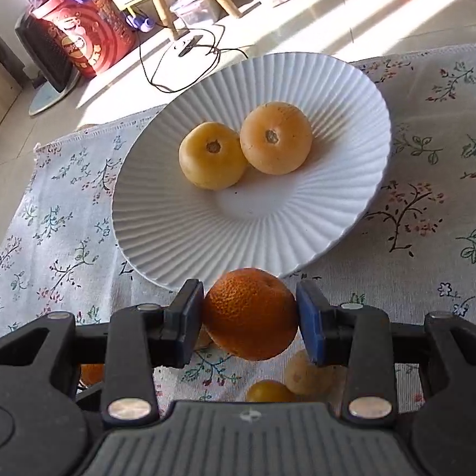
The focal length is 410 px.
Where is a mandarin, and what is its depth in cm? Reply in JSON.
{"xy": [251, 311], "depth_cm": 12.3}
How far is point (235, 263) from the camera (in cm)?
23.7
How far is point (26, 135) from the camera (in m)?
1.35
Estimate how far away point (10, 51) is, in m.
1.56
